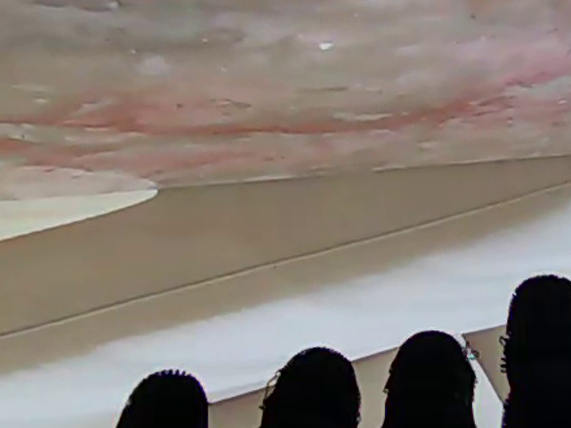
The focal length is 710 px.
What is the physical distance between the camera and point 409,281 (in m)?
0.53

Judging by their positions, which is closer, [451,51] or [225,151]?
[451,51]

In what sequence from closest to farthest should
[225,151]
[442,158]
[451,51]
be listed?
[451,51], [225,151], [442,158]

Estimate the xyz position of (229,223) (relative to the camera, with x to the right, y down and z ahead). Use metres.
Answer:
(-0.037, 0.006, 0.527)

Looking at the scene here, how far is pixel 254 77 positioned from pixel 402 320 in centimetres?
27.0

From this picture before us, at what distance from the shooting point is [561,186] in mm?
568

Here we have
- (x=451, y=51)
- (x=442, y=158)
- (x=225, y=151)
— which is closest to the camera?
(x=451, y=51)

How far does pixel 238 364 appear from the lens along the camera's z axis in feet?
1.63

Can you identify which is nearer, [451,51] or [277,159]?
[451,51]

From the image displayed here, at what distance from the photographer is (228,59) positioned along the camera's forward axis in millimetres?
282

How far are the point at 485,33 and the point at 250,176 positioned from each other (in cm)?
27.1

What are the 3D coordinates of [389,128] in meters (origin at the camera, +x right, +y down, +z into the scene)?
(0.062, -0.051, 0.415)

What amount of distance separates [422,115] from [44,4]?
217mm

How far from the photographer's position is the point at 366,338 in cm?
51.0

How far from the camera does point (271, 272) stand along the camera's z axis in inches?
20.41

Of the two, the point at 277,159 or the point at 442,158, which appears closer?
the point at 277,159

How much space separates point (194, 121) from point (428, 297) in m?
0.24

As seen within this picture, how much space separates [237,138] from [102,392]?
19.3 cm

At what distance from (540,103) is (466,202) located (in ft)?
0.56

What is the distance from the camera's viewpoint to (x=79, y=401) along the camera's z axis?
0.48m

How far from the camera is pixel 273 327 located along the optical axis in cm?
50.6

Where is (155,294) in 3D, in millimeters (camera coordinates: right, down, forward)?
(-84, 54, 507)

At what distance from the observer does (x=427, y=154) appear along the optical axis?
49.9 centimetres
